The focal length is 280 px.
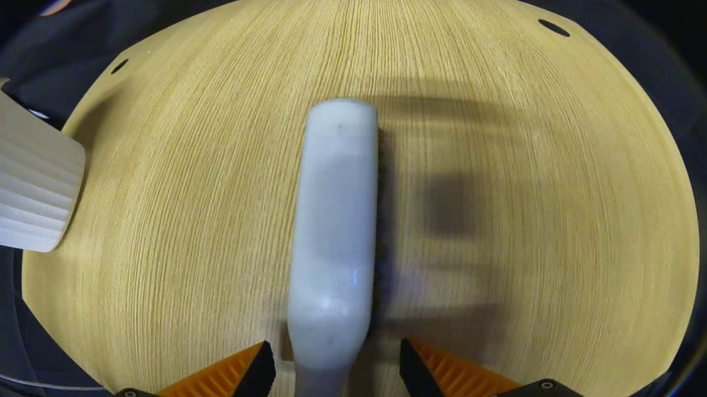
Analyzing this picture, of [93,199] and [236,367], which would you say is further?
[93,199]

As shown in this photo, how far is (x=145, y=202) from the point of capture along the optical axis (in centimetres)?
17.4

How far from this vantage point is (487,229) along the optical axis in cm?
14.3

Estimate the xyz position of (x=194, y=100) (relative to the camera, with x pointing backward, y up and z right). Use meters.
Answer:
(-0.209, 0.110, -0.138)

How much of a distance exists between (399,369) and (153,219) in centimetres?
20.1

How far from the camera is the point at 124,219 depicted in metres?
0.171

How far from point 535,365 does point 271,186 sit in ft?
0.675

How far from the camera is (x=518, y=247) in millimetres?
137

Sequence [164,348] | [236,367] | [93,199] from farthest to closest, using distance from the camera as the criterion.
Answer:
[93,199], [164,348], [236,367]

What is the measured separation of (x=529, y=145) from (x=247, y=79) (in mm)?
225

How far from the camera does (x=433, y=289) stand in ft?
0.438

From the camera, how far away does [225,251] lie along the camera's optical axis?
152 mm

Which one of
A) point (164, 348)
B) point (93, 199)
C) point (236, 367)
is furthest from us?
point (93, 199)

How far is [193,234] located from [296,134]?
0.101 m

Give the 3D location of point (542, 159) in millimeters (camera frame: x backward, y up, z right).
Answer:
(-157, 37, 128)

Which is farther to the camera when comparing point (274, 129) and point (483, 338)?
point (274, 129)

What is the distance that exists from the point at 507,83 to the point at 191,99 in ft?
0.884

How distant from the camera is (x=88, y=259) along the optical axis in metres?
0.163

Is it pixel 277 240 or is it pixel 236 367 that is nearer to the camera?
pixel 236 367

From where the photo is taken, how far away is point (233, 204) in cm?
16.4

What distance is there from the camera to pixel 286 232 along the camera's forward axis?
15.4cm

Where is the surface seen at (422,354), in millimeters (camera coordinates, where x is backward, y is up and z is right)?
(-103, -77, 33)

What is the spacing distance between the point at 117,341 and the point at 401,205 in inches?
9.76
